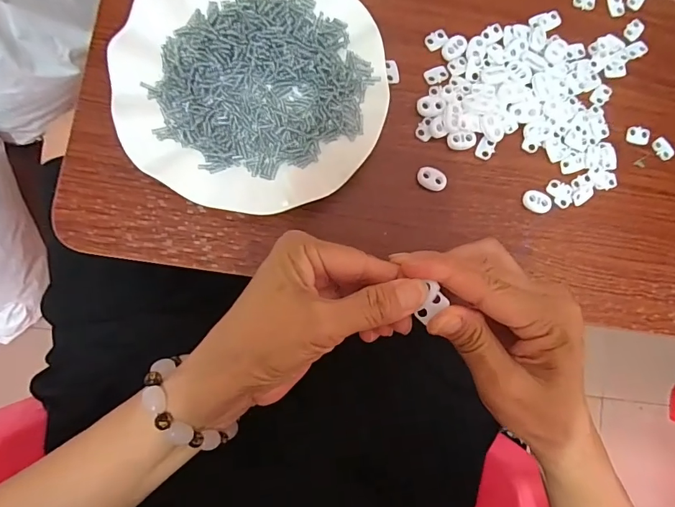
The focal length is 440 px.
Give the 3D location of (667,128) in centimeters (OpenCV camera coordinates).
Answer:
(27.3, -10.3, 35.1)

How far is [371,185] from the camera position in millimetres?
333

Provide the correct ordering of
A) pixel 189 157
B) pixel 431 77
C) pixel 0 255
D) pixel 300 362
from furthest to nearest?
pixel 0 255
pixel 431 77
pixel 189 157
pixel 300 362

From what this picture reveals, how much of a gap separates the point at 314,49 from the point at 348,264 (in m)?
0.182

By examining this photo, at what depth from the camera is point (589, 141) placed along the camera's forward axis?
34.4 centimetres

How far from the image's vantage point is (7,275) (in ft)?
2.304

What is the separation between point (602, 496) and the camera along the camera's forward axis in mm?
255

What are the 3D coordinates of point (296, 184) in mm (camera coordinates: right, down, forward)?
(-29, -49, 316)

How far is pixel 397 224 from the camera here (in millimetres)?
331

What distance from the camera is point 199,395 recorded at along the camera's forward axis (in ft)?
0.695

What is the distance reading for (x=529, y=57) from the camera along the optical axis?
34.5cm

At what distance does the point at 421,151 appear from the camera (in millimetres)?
337

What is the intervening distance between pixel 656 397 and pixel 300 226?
918 millimetres

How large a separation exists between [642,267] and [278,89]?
1.040 feet

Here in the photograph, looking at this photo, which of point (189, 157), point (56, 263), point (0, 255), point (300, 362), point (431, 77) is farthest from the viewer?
point (0, 255)

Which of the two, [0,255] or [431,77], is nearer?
[431,77]

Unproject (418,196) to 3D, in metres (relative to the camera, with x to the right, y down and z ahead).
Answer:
(0.062, -0.043, 0.332)

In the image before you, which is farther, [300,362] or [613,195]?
[613,195]

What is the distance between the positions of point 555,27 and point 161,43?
308 mm

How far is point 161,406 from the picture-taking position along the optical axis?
0.215 metres

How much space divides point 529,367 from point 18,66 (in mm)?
701

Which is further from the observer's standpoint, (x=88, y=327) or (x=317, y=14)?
(x=88, y=327)

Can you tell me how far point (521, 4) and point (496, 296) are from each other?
10.87 inches
